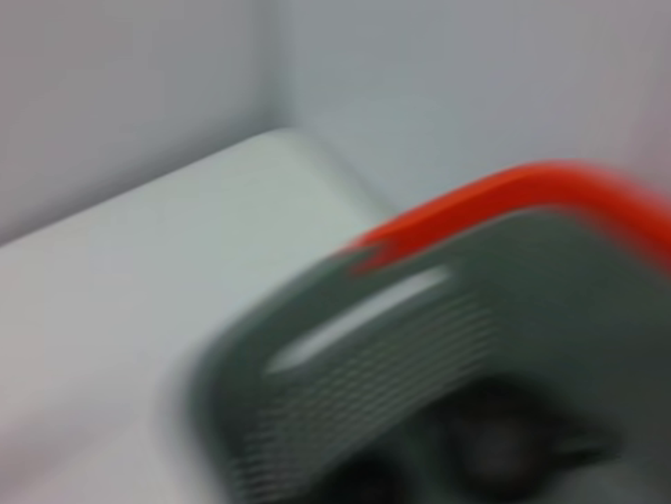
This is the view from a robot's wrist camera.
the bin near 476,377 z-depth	553 mm
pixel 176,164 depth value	786 mm
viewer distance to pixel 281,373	443 mm
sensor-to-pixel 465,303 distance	503 mm
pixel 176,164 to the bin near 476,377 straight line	374 mm
